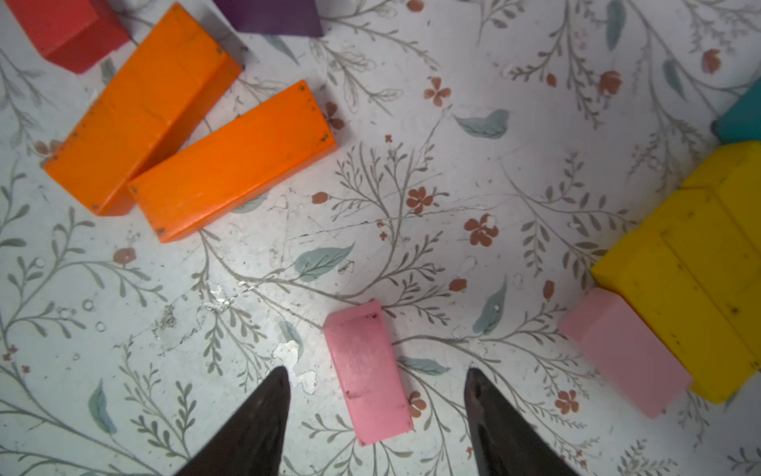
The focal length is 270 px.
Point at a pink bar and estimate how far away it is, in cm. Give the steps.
Position in the image: (368, 370)
Edges: (339, 382), (397, 364)
Size in pixels = √((397 − 339)² + (382 − 364)²) = 61 px
Physical size ≈ 2.9 cm
Distance = focal length × physical size / size in pixels = 270 × 2.9 / 61 = 12.8 cm
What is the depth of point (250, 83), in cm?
12.8
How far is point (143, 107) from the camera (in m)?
0.113
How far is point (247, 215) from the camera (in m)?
0.134
